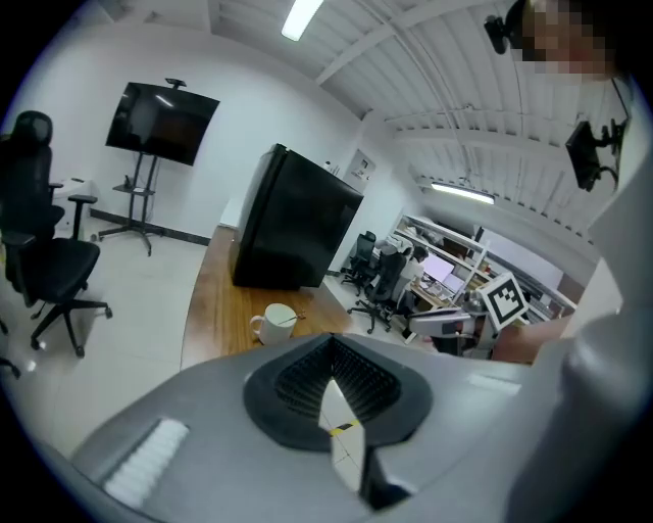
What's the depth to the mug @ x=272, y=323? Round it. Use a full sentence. In camera coordinates, the mug @ x=272, y=323 has a depth of 0.3 m.
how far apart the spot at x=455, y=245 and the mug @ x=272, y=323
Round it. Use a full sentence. The vector from the spot at x=455, y=245 to the mug @ x=272, y=323 has a length of 4.8 m.
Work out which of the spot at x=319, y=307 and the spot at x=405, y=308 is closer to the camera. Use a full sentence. The nearer to the camera, of the spot at x=319, y=307 and the spot at x=405, y=308, is the spot at x=319, y=307.
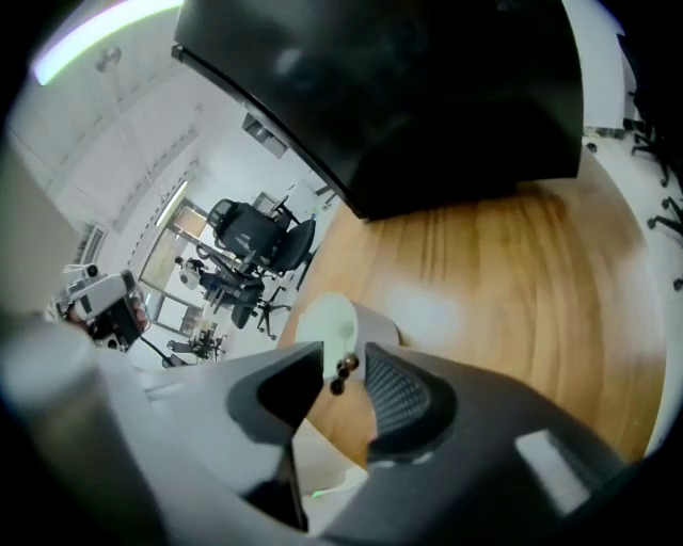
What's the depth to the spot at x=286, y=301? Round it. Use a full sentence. In camera coordinates, the spot at x=286, y=301 has a depth of 1.8 m.
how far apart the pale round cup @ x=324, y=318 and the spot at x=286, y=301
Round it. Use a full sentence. The vector from the pale round cup @ x=324, y=318 to the spot at x=286, y=301 has a length of 1.8 m.
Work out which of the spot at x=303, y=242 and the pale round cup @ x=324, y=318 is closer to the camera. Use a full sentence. The nearer to the camera, of the spot at x=303, y=242 and the pale round cup @ x=324, y=318, is the pale round cup @ x=324, y=318.
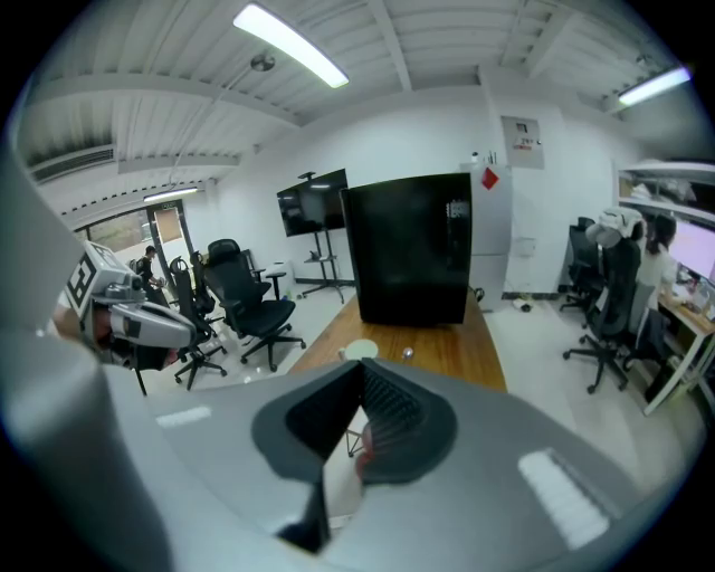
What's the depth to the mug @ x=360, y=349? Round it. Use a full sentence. In camera coordinates, the mug @ x=360, y=349 has a depth of 0.4 m.
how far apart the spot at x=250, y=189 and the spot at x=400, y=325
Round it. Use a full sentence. The vector from the spot at x=250, y=189 to the spot at x=400, y=325 has a length of 3.7 m.
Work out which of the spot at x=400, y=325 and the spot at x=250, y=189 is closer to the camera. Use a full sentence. The nearer to the camera, of the spot at x=400, y=325 and the spot at x=250, y=189, is the spot at x=400, y=325.
